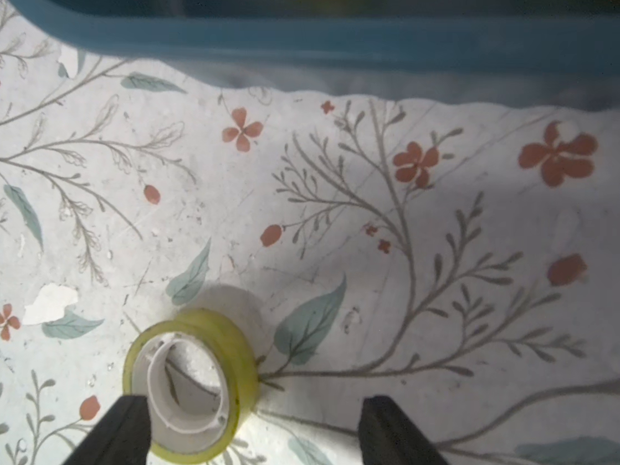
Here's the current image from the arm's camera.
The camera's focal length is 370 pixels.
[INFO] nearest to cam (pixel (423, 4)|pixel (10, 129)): Pixel (423, 4)
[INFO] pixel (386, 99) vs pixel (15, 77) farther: Pixel (15, 77)
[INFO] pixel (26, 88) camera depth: 0.147 m
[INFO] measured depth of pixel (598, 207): 0.113 m
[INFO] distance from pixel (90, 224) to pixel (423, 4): 0.142 m
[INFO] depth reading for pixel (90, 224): 0.142 m
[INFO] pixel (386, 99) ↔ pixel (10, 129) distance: 0.162 m
